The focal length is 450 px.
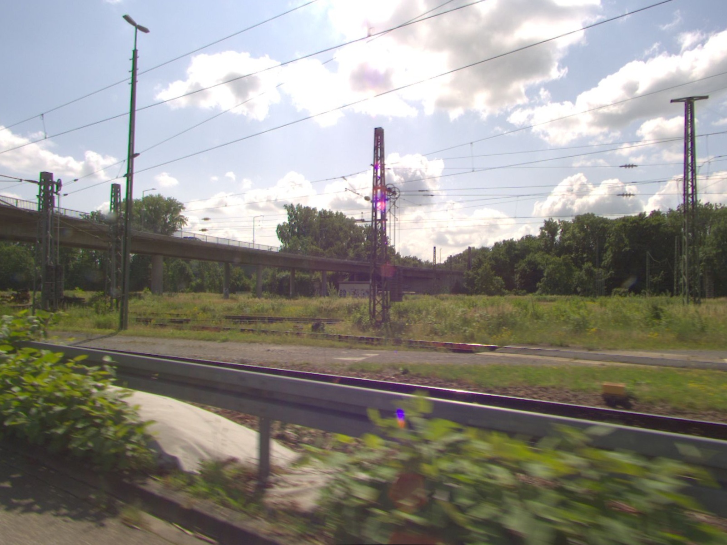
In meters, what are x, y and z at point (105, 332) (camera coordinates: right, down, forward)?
(-9.79, 2.20, 17.44)

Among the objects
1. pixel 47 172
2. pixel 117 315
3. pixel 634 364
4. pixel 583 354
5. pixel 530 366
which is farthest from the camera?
pixel 47 172

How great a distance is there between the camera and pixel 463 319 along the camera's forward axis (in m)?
19.3

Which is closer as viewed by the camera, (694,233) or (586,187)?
(586,187)

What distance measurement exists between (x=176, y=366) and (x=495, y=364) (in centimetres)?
723

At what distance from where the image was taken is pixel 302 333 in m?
17.6

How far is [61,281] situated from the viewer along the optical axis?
2153 centimetres

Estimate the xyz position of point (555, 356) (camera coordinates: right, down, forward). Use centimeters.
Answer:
(513, 217, 1166)

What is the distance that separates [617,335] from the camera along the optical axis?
15.4 meters

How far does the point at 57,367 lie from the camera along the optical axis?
416cm

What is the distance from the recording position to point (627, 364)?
34.1 ft

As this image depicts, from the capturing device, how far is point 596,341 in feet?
44.0

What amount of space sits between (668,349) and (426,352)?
7.53 m

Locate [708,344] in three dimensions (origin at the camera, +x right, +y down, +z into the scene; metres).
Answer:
(11.17, 2.26, 13.87)

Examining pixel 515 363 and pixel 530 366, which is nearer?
pixel 530 366

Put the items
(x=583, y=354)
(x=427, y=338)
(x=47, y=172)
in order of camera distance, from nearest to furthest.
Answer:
(x=583, y=354) < (x=427, y=338) < (x=47, y=172)

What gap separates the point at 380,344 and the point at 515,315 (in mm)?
7091

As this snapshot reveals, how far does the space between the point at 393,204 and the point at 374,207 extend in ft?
8.06

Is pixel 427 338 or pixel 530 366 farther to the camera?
pixel 427 338

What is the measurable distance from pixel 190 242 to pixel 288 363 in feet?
190

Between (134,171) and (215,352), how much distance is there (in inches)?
320

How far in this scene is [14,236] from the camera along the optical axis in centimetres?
5034

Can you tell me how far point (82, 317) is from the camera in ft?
70.9
